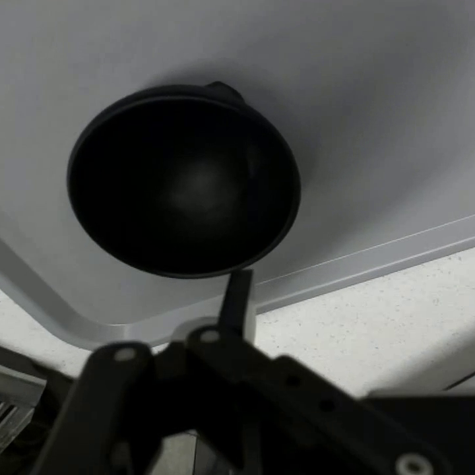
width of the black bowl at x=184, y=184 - 12.0 centimeters
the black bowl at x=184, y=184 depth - 27.9 centimeters
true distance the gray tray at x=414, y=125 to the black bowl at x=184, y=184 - 15.6 centimeters
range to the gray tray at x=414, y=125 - 32.1 centimeters
